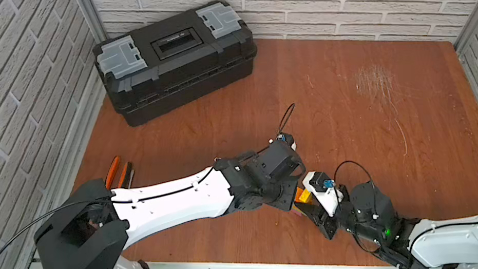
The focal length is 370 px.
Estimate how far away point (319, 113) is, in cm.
106.1
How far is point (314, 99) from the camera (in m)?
1.09
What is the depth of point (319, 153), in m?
0.98
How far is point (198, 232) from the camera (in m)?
0.85
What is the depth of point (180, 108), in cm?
106.8
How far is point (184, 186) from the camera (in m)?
0.54
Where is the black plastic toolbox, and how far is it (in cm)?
(152, 78), 92.6 cm
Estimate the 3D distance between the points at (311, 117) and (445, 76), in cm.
46.2
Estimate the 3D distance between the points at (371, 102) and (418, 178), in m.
0.25
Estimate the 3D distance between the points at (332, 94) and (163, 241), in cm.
60.8
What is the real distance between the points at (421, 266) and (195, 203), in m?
0.41
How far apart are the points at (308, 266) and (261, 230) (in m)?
0.13
